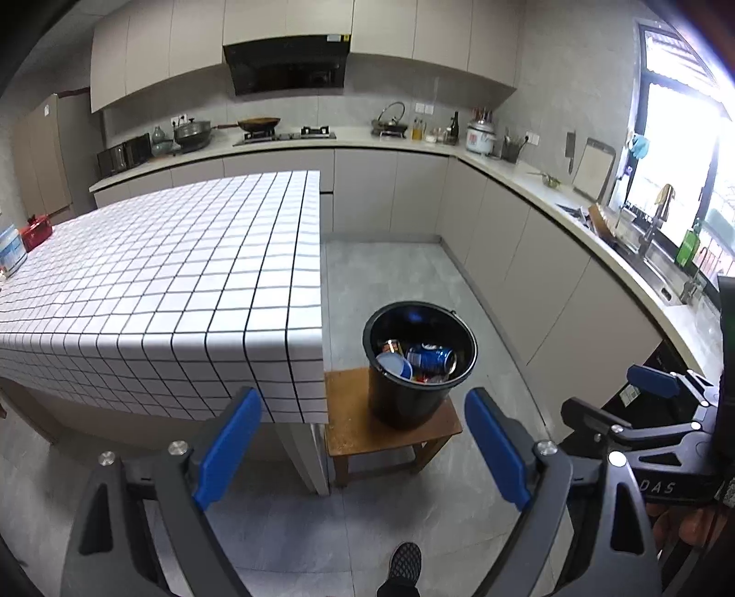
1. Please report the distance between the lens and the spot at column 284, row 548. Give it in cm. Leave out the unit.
70.1
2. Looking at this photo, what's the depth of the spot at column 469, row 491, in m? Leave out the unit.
0.885
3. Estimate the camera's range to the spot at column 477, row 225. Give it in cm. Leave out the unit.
160.5
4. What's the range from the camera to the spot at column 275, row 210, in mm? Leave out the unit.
532
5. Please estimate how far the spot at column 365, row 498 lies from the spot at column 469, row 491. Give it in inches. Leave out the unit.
16.3
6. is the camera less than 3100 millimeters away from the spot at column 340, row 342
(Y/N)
Y
